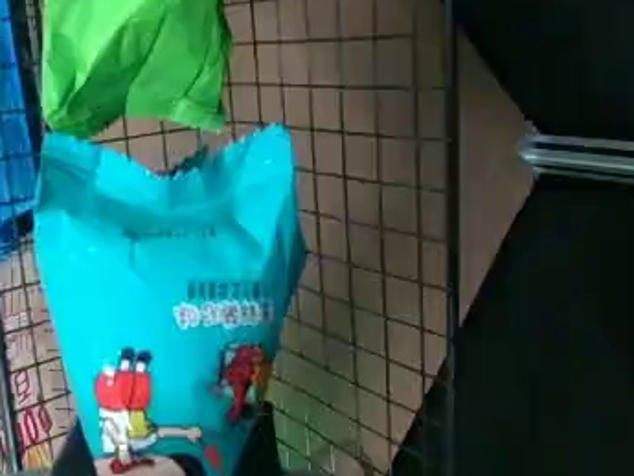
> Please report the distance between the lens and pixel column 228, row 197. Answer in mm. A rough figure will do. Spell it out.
one hundred thirty millimetres
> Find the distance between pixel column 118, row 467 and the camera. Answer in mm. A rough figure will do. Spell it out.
one hundred seventeen millimetres
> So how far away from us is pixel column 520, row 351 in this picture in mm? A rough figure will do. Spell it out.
eight hundred sixty-seven millimetres
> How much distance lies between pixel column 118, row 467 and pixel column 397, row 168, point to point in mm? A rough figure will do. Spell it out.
seven hundred nineteen millimetres
